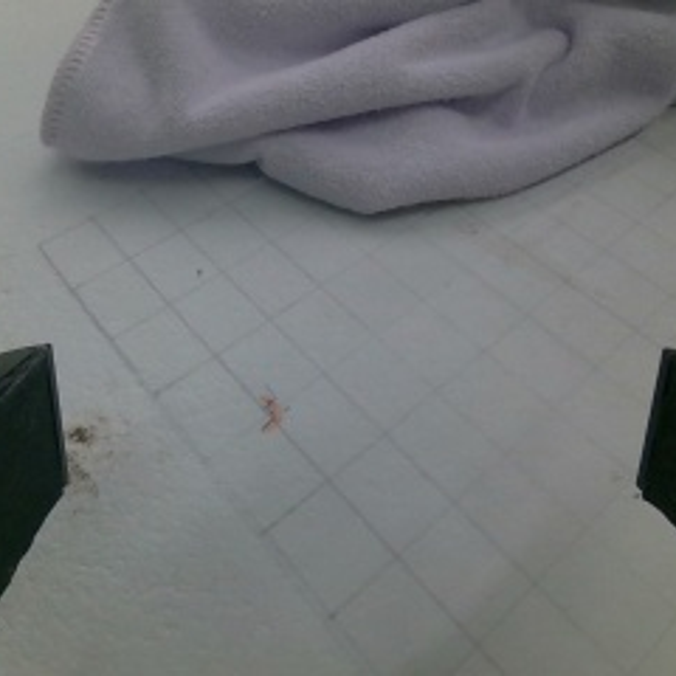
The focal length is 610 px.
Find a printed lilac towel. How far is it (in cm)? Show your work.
Location: (395, 105)
Opposite edges: (46, 107), (663, 107)
Size in the image = 663 - 46 = 617 px
True size ≈ 21.9 cm
Distance = focal length × true size / size in the image = 610 × 21.9 / 617 = 21.7 cm
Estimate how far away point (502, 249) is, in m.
0.19
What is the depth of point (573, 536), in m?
0.14
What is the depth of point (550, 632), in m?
0.13
